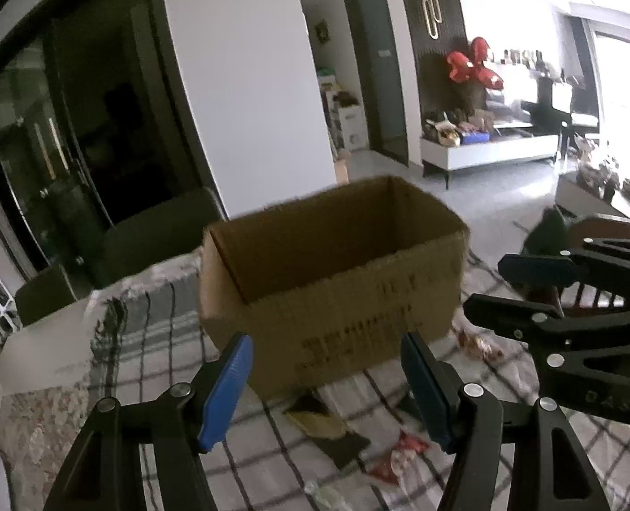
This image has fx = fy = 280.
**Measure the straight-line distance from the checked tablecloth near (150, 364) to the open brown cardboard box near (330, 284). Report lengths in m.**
0.33

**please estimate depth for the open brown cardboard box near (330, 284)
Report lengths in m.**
0.19

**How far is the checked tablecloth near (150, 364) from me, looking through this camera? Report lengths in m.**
0.34

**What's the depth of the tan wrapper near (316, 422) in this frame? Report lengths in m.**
0.23

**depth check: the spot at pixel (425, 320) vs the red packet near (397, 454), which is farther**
spot at pixel (425, 320)

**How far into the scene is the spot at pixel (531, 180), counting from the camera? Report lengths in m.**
2.07

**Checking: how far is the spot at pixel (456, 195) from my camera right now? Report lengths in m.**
2.02

